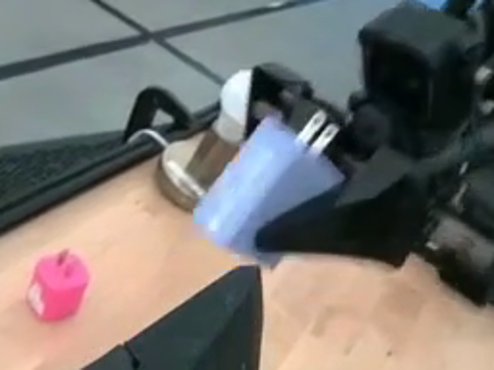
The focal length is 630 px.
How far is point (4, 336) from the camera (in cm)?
44.8
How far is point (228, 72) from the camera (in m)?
2.959
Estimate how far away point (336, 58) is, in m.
3.730
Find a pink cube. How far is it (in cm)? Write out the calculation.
Position in the image: (58, 278)
Edge pixels: (46, 320), (68, 254)
Span in the image = √((68 - 46)² + (320 - 254)²) = 70 px
Physical span ≈ 5.2 cm
Distance = focal length · physical span / span in the image = 630 · 5.2 / 70 = 46.8 cm
